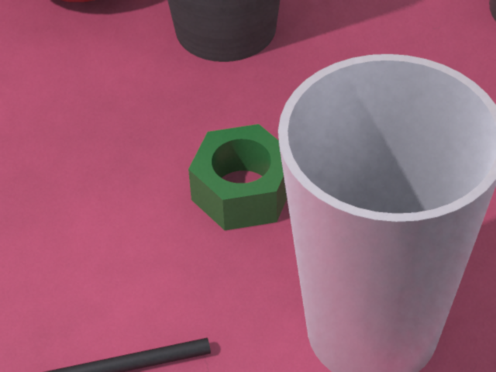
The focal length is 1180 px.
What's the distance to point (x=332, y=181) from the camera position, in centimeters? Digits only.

42.8

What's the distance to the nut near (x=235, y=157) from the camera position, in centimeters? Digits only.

50.7

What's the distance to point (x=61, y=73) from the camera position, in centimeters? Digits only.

55.7

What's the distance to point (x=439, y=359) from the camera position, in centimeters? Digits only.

45.0

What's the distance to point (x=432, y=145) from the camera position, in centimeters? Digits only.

41.5

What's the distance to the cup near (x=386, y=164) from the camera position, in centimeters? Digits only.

42.9

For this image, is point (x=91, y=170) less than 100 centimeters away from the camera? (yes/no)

Yes.

